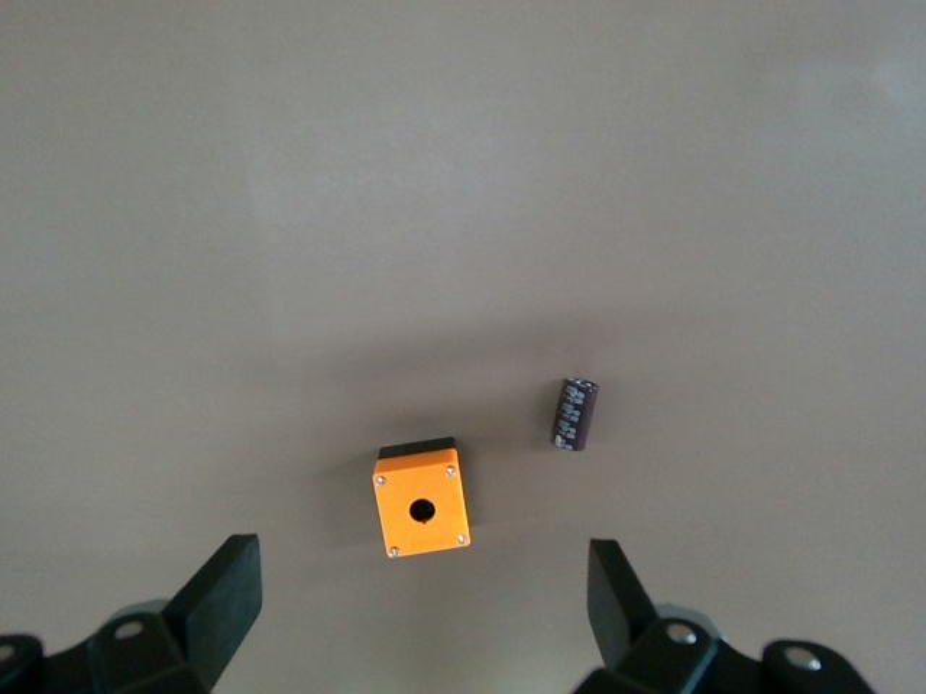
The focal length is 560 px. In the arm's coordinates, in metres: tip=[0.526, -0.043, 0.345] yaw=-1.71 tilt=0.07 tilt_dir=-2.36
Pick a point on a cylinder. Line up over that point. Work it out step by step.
Cylinder: at (575, 412)
Going straight down, the gripper lands at: (430, 355)
Gap right in the picture ≈ 0.128 m
Gap up in the picture ≈ -0.052 m
Picture right, in the arm's axes = (cos(yaw), sin(yaw)) = (cos(-1.71), sin(-1.71)) = (-0.139, -0.990)
Picture up, in the arm's axes = (-sin(yaw), cos(yaw)) = (0.990, -0.139)
Move = gap right × picture right + gap up × picture up = 0.128 × (-0.139, -0.990) + (-0.052) × (0.990, -0.139) = (-0.069, -0.119) m
Goal = tip + move = (0.526, -0.043) + (-0.069, -0.119) = (0.457, -0.162) m
Length of the move = √((-0.069)² + (-0.119)²) = 0.138 m
Lined up already (within 0.02 m)? 0.138 ≥ 0.02, so no
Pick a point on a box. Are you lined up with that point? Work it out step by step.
Box: at (420, 499)
Going straight down, the gripper lands at: (430, 355)
Gap right in the picture ≈ -0.012 m
Gap up in the picture ≈ -0.117 m
Picture right, in the arm's axes = (cos(yaw), sin(yaw)) = (cos(-1.71), sin(-1.71)) = (-0.139, -0.990)
Picture up, in the arm's axes = (-sin(yaw), cos(yaw)) = (0.990, -0.139)
Move = gap right × picture right + gap up × picture up = -0.012 × (-0.139, -0.990) + (-0.117) × (0.990, -0.139) = (-0.114, 0.028) m
Goal = tip + move = (0.526, -0.043) + (-0.114, 0.028) = (0.412, -0.015) m
Length of the move = √((-0.114)² + 0.028²) = 0.117 m
Lined up (within 0.02 m)? 0.117 ≥ 0.02, so no
